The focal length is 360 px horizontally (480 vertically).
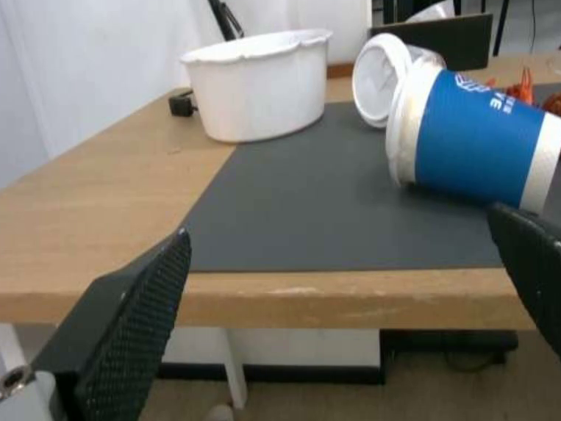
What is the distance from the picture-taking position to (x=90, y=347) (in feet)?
0.247

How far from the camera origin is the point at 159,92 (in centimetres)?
95.0

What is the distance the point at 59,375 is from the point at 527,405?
4.113 feet

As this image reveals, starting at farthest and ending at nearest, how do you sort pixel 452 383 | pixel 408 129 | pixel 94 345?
pixel 452 383, pixel 408 129, pixel 94 345

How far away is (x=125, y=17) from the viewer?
0.899m

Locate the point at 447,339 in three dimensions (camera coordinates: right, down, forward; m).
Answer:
(0.559, 0.323, 1.174)

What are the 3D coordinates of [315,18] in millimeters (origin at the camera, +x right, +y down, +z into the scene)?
(77, -311, 763)

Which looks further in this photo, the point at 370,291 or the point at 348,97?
the point at 348,97

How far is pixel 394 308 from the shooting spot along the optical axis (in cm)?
22.6

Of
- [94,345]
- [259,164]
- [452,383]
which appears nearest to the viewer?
[94,345]

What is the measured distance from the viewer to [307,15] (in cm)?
76.6

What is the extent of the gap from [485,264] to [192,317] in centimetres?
20.4

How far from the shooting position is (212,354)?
4.099 feet

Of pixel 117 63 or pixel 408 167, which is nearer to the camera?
pixel 408 167

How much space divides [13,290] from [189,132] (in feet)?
1.082

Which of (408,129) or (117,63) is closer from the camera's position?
(408,129)

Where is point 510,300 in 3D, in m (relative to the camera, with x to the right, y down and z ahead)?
(0.138, 0.041, 0.207)

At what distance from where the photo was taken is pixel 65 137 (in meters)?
1.063

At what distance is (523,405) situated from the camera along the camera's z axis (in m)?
0.993

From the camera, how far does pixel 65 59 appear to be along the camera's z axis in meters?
0.976

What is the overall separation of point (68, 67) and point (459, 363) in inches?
52.06

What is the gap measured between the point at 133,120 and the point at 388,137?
57.0 centimetres

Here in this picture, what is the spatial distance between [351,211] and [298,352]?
911mm
